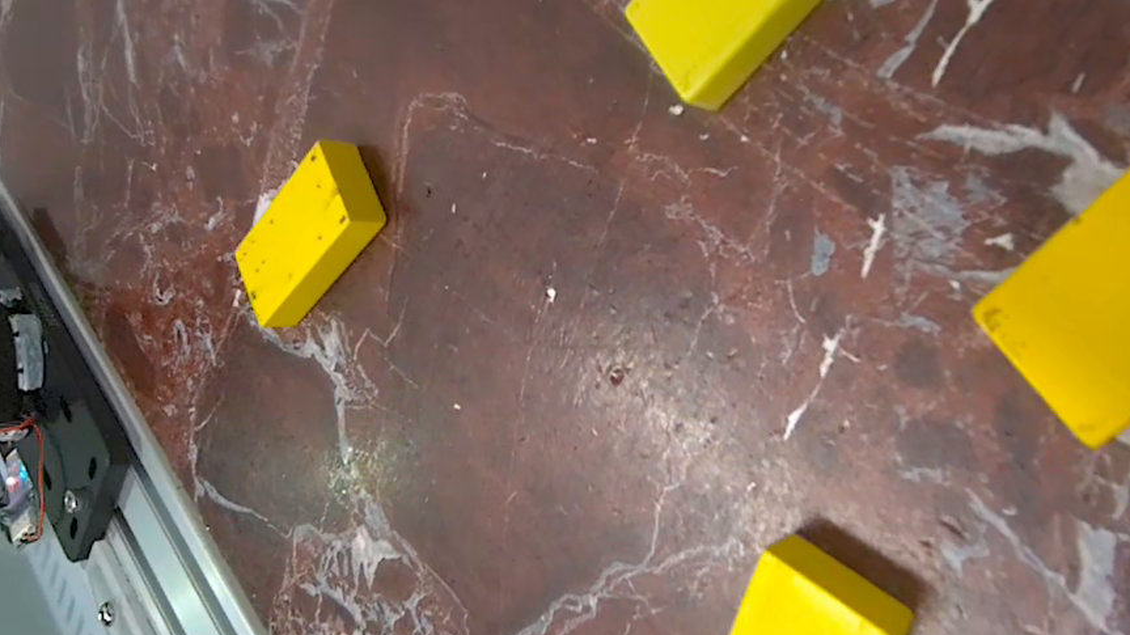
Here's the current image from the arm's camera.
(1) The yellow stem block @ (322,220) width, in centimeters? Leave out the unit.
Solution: 3.4
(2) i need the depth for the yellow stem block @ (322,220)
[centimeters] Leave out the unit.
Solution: 28.1
